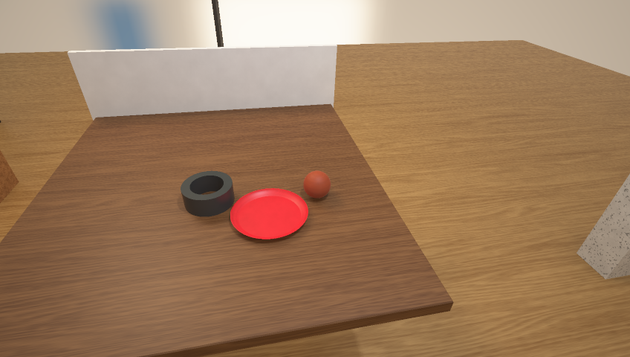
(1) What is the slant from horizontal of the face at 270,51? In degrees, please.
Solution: 89°.
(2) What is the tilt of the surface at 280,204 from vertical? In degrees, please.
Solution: 90°.
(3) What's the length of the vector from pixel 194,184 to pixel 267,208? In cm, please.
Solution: 18.3 cm.
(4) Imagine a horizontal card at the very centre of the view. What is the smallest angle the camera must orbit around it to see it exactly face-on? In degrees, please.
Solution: 55°.
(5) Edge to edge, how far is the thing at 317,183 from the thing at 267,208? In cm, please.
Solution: 1.7 cm.
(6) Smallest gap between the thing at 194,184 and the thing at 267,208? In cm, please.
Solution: 1.3 cm.
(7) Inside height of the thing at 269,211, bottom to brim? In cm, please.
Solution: 1.1 cm.
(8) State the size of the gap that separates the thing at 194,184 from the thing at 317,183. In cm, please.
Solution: 16.6 cm.
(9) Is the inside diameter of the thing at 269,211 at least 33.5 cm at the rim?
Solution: No.
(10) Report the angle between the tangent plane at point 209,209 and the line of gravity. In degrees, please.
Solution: 0°.
